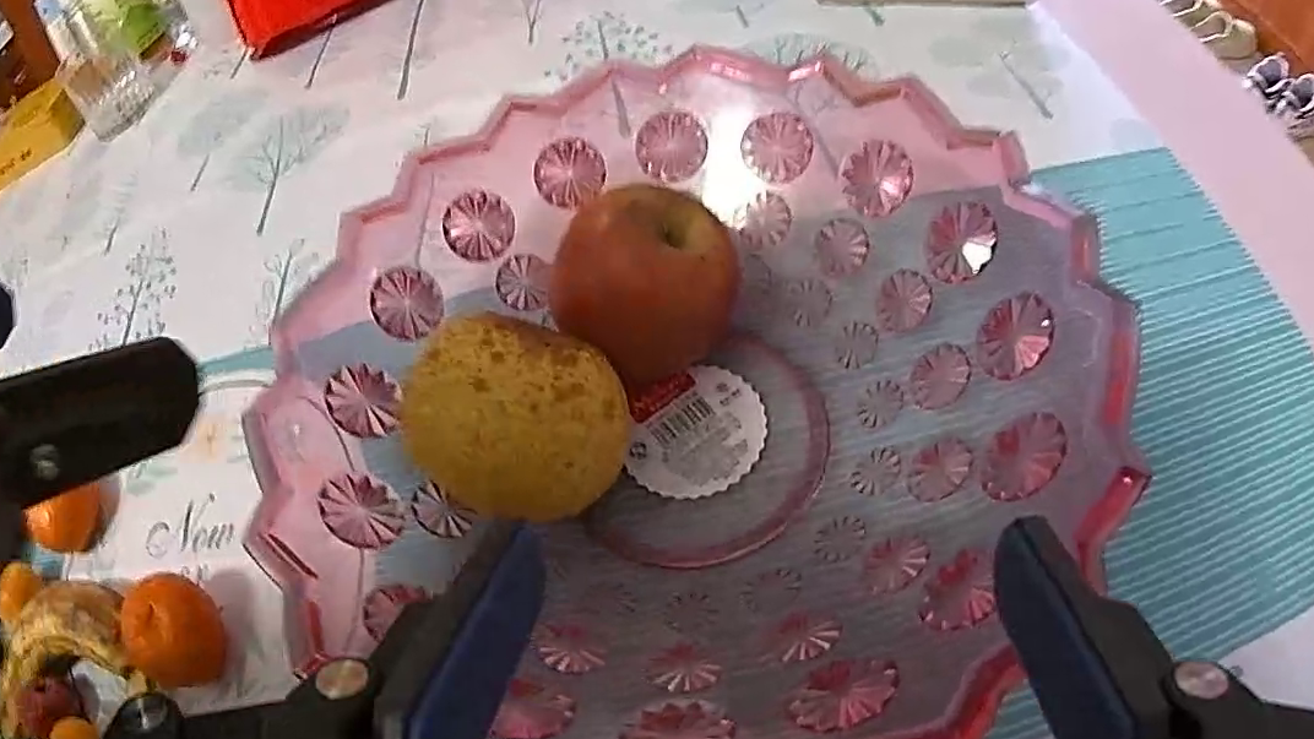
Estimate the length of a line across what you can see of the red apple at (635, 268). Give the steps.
Physical span: about 6.7 cm
Edges: (573, 215), (719, 341)
Span in pixels = sqrt((719 - 573)^2 + (341 - 215)^2) = 193 px
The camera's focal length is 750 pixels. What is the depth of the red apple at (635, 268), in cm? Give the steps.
Depth = focal length * physical span / span in pixels = 750 * 6.7 / 193 = 26.0 cm
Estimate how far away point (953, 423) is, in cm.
23.5
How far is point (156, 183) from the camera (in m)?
0.41
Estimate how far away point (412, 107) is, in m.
0.41
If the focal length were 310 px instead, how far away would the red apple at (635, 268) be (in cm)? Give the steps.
Depth = focal length * physical span / span in pixels = 310 * 6.7 / 193 = 10.8 cm
